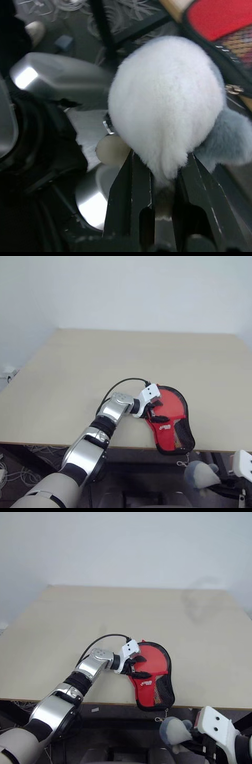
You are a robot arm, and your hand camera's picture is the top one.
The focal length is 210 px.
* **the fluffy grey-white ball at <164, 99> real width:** 45 mm
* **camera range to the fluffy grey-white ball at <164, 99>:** 65 mm
